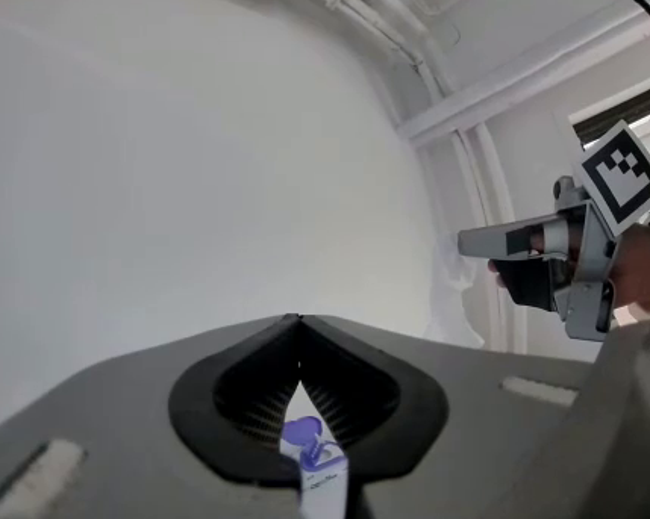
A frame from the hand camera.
If I'm looking through this camera, how far away is the point at <328, 232>? No need to be exact. Answer: 93 cm
Compute the norm of the vector from the point at <302, 126> to the point at <400, 188>. No need to be exact. Answer: 75 cm
What is the true 3D distance from the point at <338, 67> to the point at <344, 3>? No need to be exact. Answer: 42 cm
Estimate how far the point at <328, 232> lies from the point at <426, 70> in the physical scene. No need to be exact. Answer: 166 cm
Which is nearer in depth, the point at <400, 188> or the point at <302, 126>? Answer: the point at <302, 126>
The point at <141, 150> — depth? No need to be exact. Answer: 49 cm
Which is the more faraway one, the point at <426, 70> or the point at <344, 3>? Answer: the point at <426, 70>
